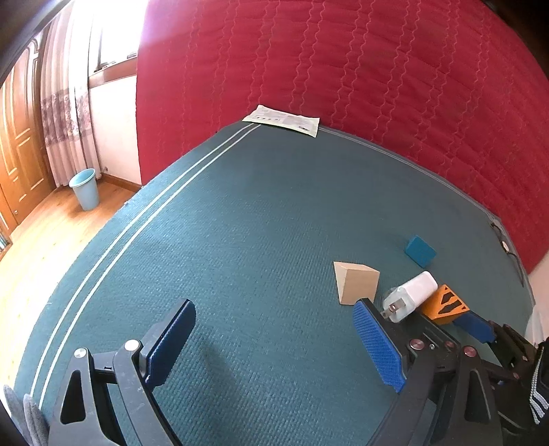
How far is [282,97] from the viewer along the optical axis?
396mm

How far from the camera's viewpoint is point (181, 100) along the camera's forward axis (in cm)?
44.7

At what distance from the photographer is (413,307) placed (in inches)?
4.69

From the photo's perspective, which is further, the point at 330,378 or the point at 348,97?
the point at 348,97

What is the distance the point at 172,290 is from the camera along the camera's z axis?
0.13m

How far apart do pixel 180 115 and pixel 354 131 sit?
46.5 cm

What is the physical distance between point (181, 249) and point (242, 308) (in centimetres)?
6.7

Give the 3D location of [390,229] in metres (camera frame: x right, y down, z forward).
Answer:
(0.128, -0.013, 0.214)

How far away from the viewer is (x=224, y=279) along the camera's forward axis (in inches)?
5.69

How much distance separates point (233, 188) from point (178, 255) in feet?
0.32

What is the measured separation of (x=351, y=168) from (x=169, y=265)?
0.903ft

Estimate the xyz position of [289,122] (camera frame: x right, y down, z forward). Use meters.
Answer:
(0.025, -0.233, 0.370)

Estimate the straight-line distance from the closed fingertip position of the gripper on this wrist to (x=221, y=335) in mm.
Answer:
43

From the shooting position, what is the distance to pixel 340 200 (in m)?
0.23

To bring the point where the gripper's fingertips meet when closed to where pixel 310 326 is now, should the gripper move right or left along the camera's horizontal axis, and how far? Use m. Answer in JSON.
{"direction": "right", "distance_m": 0.023}

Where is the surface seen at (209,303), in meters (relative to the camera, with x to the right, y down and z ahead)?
(-0.044, 0.041, 0.130)

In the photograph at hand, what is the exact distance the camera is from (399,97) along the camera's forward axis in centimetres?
31.8

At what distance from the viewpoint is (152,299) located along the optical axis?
0.12 m

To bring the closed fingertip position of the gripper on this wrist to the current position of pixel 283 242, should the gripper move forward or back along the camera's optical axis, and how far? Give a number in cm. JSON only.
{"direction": "forward", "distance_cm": 4.5}

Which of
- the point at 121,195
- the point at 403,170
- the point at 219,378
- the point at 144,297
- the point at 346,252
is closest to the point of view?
the point at 219,378

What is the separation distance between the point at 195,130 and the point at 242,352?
0.58 metres

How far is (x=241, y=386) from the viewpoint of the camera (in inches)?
3.90

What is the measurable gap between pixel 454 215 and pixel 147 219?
45.4cm

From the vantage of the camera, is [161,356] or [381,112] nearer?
[161,356]

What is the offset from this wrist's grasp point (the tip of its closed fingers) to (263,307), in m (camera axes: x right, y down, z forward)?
(-0.008, 0.009, 0.005)

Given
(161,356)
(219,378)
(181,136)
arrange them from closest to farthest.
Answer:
(161,356) < (219,378) < (181,136)

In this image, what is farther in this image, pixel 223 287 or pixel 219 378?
pixel 223 287
